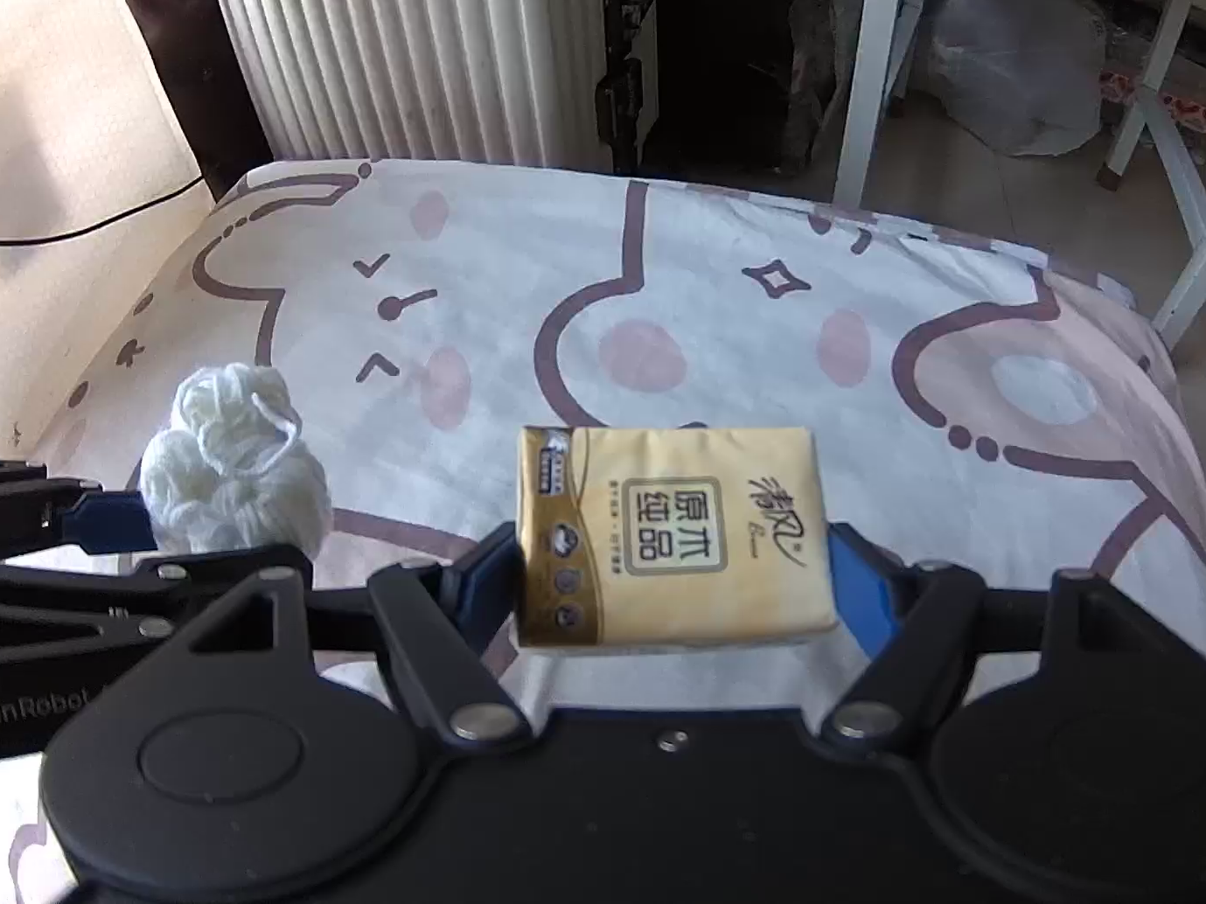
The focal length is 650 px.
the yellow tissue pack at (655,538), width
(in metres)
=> 0.062 metres
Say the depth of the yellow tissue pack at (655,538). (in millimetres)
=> 125 millimetres
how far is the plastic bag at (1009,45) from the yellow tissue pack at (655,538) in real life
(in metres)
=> 0.839 metres
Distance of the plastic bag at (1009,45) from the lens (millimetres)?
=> 685 millimetres
